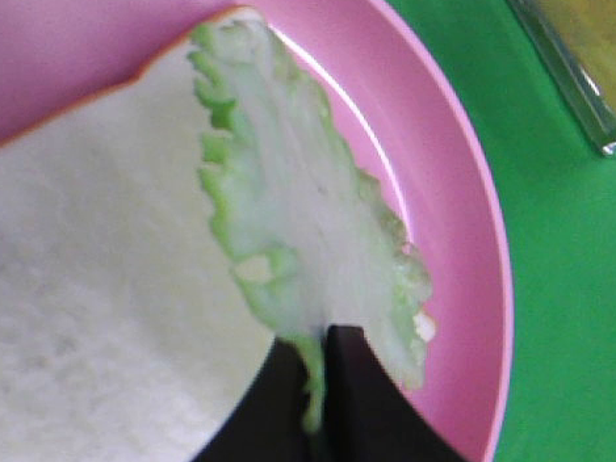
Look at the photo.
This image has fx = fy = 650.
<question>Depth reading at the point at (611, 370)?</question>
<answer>Approximately 25.5 cm.</answer>
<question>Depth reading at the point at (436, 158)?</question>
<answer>Approximately 19.1 cm.</answer>
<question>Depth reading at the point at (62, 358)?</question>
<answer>Approximately 14.3 cm.</answer>
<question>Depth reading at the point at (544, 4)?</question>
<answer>Approximately 22.1 cm.</answer>
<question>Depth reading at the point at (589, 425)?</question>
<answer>Approximately 25.0 cm.</answer>
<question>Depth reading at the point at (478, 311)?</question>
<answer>Approximately 19.4 cm.</answer>
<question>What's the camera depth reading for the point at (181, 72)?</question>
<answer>Roughly 15.4 cm from the viewpoint.</answer>
